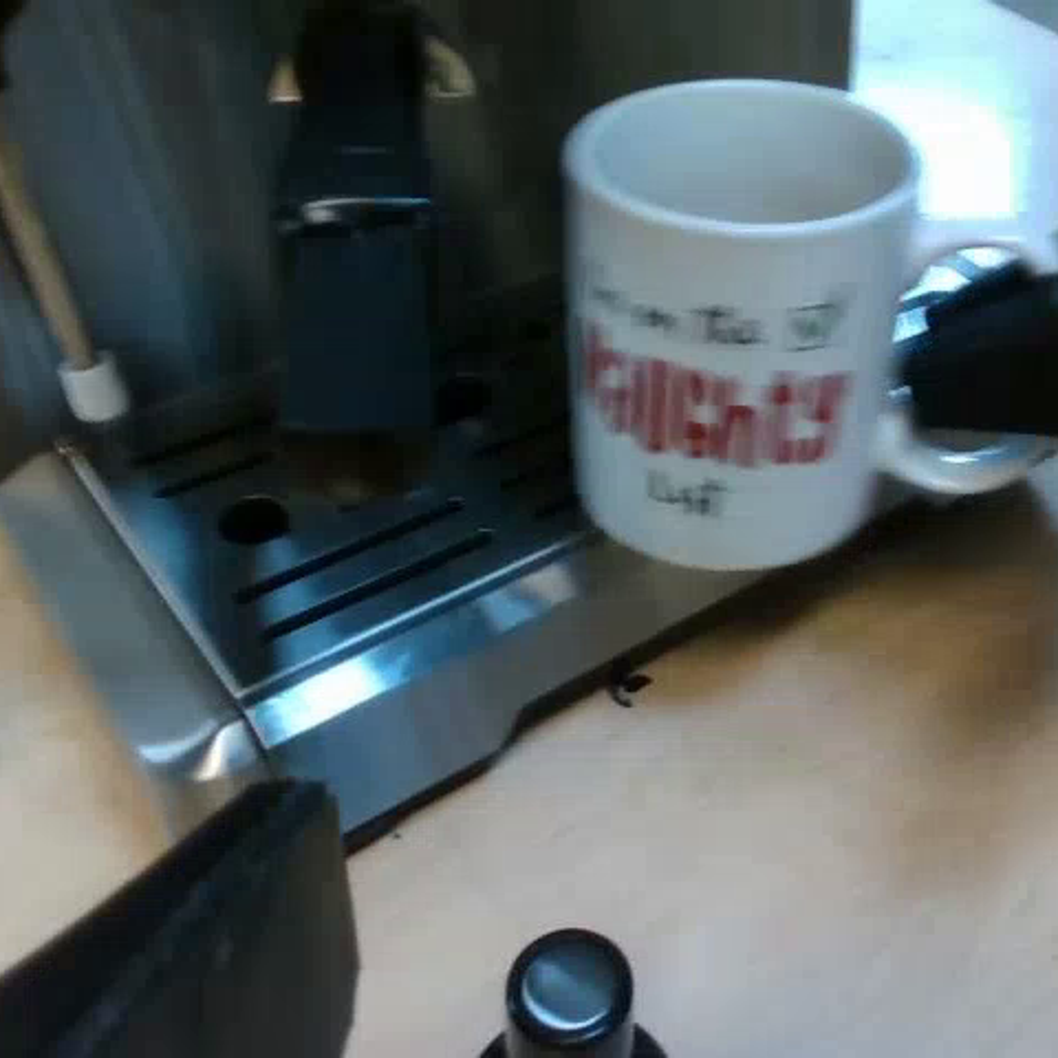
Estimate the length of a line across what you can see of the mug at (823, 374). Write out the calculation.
Physical span ≈ 11.4 cm
Endpoints: (814, 88), (829, 548)
Apparent span = sqrt((829 - 814)^2 + (548 - 88)^2) = 460 px
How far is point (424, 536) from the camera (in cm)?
35.6
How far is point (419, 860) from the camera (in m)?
0.35
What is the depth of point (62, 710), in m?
0.38
